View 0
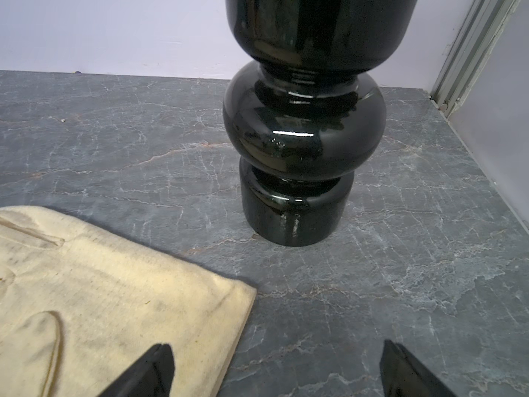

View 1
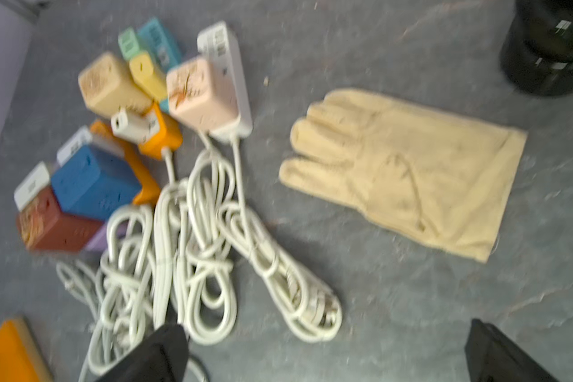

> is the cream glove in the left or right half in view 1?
right
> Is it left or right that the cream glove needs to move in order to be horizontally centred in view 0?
right
